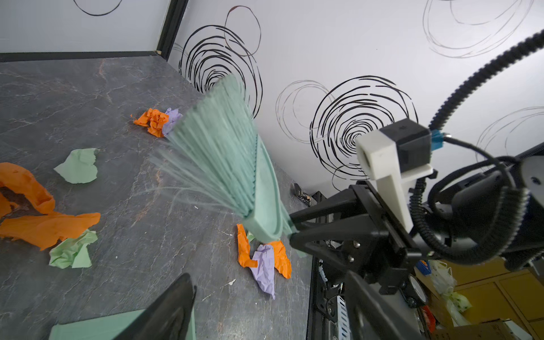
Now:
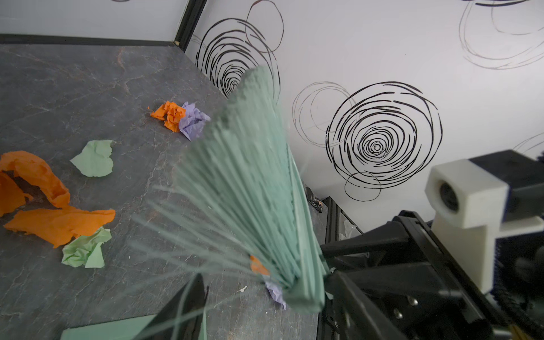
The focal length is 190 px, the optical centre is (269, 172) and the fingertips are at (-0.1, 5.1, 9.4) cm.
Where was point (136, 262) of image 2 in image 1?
[123, 262]
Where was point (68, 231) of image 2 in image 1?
[54, 234]
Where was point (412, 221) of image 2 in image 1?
[362, 187]
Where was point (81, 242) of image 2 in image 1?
[67, 244]
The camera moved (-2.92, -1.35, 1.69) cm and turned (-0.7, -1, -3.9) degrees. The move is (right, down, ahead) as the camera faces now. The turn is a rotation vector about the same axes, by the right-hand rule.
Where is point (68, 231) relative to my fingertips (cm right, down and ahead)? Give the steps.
Same point in image 1: (54, 234)
Lens distortion: small
Without the rotation = (54, 234) rotated by (0.7, 1, 3.9) degrees = (59, 216)
Disparity in y = 216 - 231 = -15 px
Pixels from centre = 216 - 172 = 44 px
Depth = (focal length · move down - pixels from centre · move ahead) / disparity = (190 · (-1.35) - 44 · 1.69) / (-15) = (-256.5 - 74.36) / (-15) = -330.86 / (-15) = 22.1 cm
Right of the camera ≈ -23.4 cm
Down from the camera ≈ 6.4 cm
Offset = (right, down, depth) - fingertips = (-23.4, 6.4, 22.1) - (-0.1, 5.1, 9.4) = (-23.3, 1.3, 12.7) cm
Between the fingers? no
